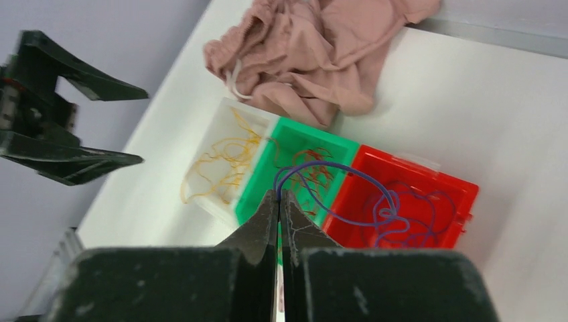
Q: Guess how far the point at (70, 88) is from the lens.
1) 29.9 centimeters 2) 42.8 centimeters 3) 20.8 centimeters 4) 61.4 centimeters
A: 4
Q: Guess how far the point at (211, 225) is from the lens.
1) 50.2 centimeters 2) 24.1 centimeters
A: 1
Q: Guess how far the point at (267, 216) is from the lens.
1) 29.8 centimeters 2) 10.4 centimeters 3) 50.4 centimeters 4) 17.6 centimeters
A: 2
